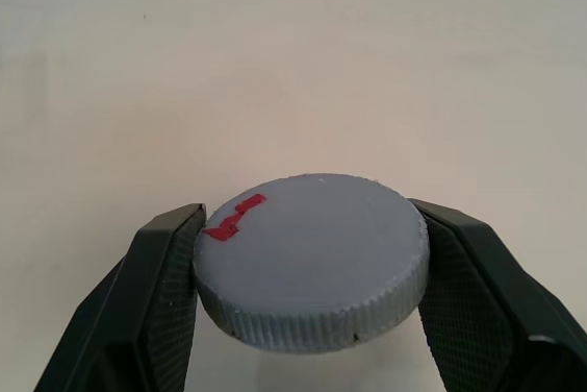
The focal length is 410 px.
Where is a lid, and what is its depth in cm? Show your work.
Pixel: (313, 259)
Endpoints: (194, 263), (428, 263)
Size in pixels = 428 - 194 = 234 px
Physical size: about 4.4 cm
Depth = focal length * physical size / size in pixels = 410 * 4.4 / 234 = 7.7 cm
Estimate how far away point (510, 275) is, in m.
0.064
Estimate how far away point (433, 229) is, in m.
0.081
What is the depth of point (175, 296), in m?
0.073
